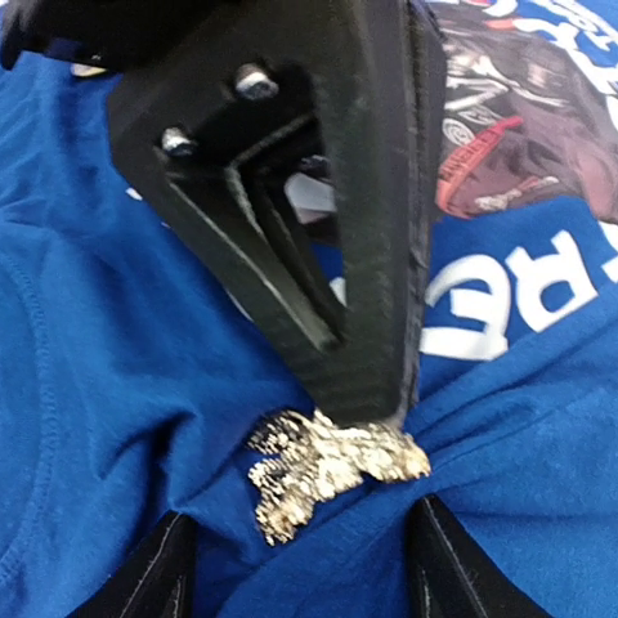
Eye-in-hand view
Operator: I wonder which is closer to the gripper fingertips, the T-shirt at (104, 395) or the gold brooch at (319, 464).
Robot: the gold brooch
